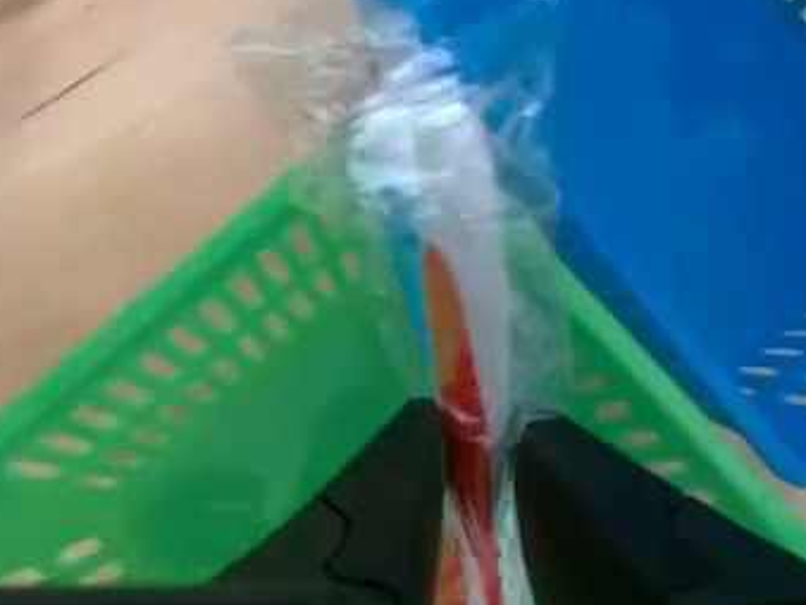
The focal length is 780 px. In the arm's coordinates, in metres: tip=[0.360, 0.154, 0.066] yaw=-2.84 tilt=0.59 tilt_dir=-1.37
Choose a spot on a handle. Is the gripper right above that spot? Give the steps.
Handle: at (459, 408)
Where the gripper would land: (480, 442)
Error right in the picture ≈ -0.004 m
Error up in the picture ≈ 0.004 m
Picture right, in the arm's axes = (cos(yaw), sin(yaw)) = (cos(-2.84), sin(-2.84)) = (-0.955, -0.297)
Picture up, in the arm's axes = (-sin(yaw), cos(yaw)) = (0.297, -0.955)
Move = error right × picture right + error up × picture up = -0.004 × (-0.955, -0.297) + 0.004 × (0.297, -0.955) = (0.005, -0.003) m
Target = tip + move = (0.360, 0.154) + (0.005, -0.003) = (0.365, 0.151) m
Length of the move = √(0.005² + (-0.003)²) = 0.006 m
Lined up (within 0.02 m)? 0.006 < 0.02, so yes
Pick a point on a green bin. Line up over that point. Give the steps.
Green bin: at (177, 432)
Where the gripper would land: (480, 442)
Error right in the picture ≈ -0.057 m
Error up in the picture ≈ 0.006 m
Picture right, in the arm's axes = (cos(yaw), sin(yaw)) = (cos(-2.84), sin(-2.84)) = (-0.955, -0.297)
Picture up, in the arm's axes = (-sin(yaw), cos(yaw)) = (0.297, -0.955)
Move = error right × picture right + error up × picture up = -0.057 × (-0.955, -0.297) + 0.006 × (0.297, -0.955) = (0.056, 0.011) m
Target = tip + move = (0.360, 0.154) + (0.056, 0.011) = (0.416, 0.165) m
Length of the move = √(0.056² + 0.011²) = 0.057 m
Lined up already (within 0.02 m)? 0.057 ≥ 0.02, so no
